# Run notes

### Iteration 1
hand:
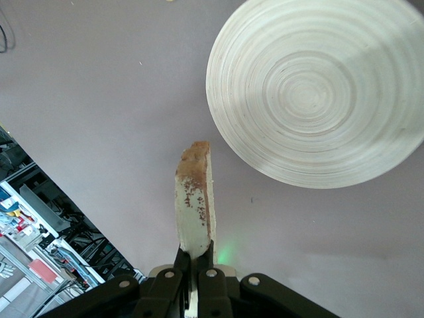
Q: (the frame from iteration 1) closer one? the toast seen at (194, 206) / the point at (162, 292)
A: the point at (162, 292)

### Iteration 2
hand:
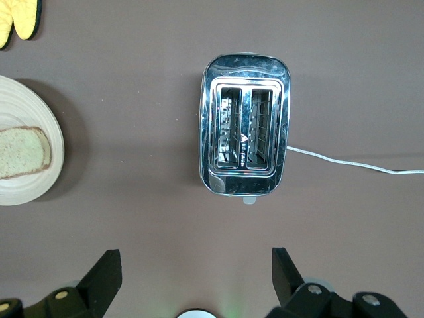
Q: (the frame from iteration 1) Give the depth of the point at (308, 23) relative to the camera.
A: 31.0 centimeters
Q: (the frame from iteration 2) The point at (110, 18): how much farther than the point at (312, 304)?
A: 47.5 centimeters
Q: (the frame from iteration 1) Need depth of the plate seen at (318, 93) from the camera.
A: 36.2 centimeters
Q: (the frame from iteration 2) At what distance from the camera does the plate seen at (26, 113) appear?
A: 58.7 centimeters
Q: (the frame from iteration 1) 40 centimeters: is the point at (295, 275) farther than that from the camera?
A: yes
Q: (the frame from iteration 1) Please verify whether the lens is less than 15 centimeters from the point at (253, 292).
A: yes
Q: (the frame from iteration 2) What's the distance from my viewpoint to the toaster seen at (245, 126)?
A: 44.4 centimeters
